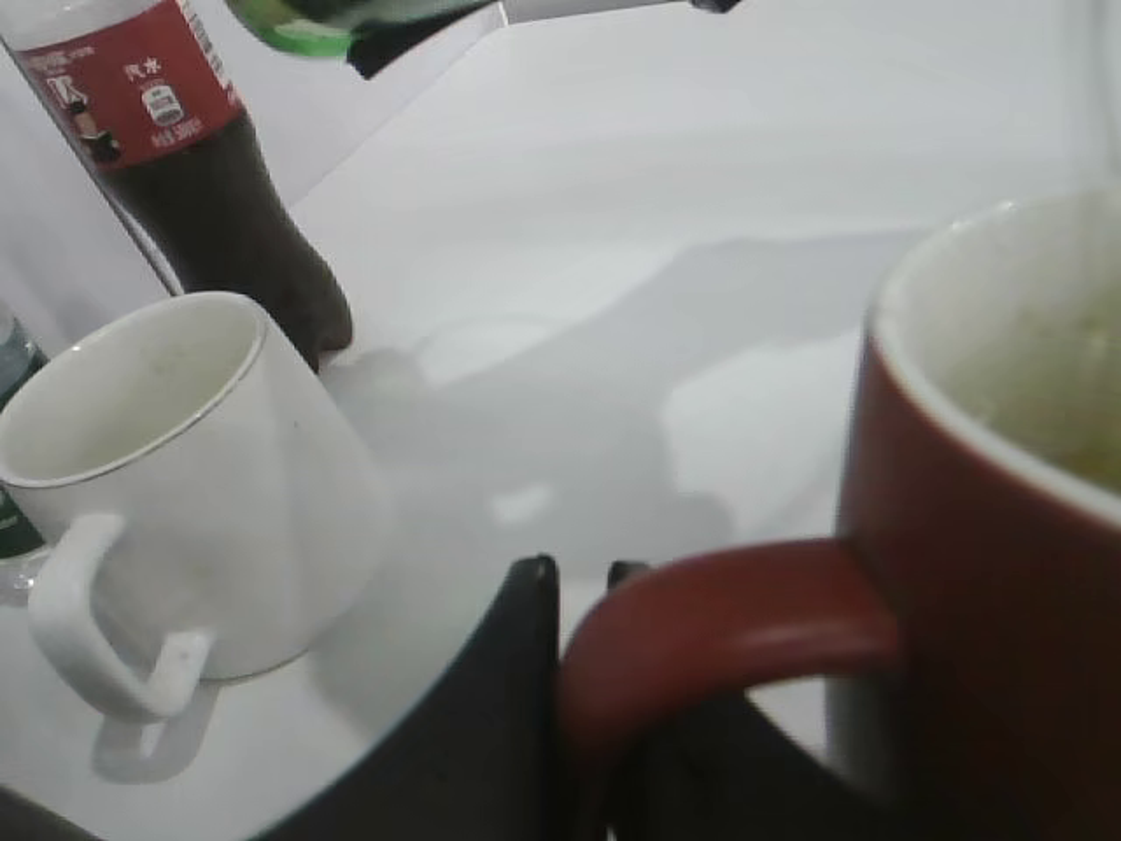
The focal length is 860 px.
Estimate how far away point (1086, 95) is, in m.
0.401
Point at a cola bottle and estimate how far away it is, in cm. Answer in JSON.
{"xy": [193, 167], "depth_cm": 32.8}
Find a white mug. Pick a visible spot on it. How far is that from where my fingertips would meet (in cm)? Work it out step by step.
Where the fingertips would meet: pixel (577, 618), depth ≈ 12.0 cm
White mug: pixel (184, 482), depth ≈ 22.8 cm
Forward = object depth − fingertip depth = 22.8 − 12.0 = 10.8 cm
Right of the fingertips ≈ -10.1 cm
Down from the fingertips ≈ -0.8 cm
Straight-line distance = √(forward² + right² + down²) = √(10.8² + (-10.1)² + (-0.8)²) = 14.8 cm
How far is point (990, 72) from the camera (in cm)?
44.2
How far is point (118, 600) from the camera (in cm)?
23.9
